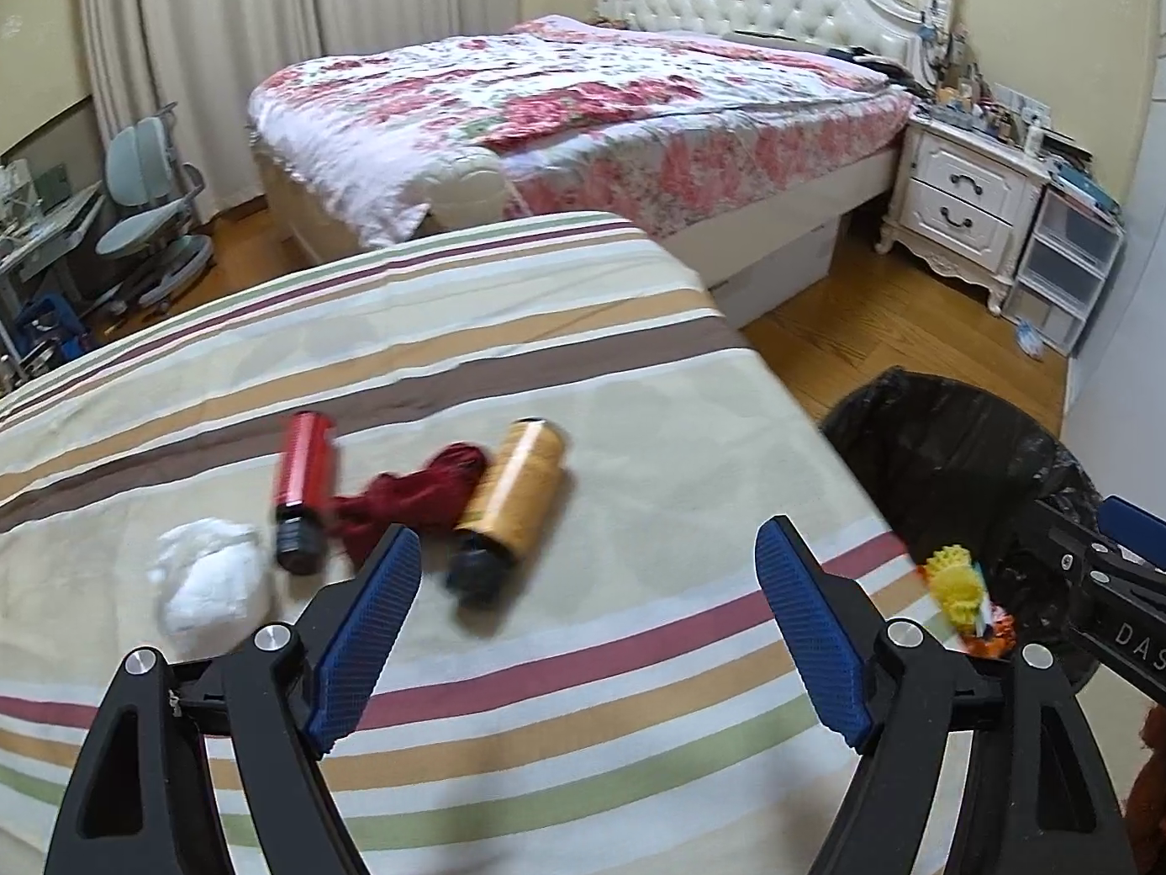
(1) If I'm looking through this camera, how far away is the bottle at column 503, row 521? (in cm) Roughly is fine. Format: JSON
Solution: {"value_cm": 16}
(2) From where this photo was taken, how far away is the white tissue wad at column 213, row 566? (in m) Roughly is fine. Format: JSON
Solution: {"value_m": 0.13}
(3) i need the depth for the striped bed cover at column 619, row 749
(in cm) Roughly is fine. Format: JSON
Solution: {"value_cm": 13}
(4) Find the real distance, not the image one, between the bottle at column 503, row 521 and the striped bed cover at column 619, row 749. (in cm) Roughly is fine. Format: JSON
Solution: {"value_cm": 8}
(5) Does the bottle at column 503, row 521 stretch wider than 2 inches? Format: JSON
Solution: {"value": false}
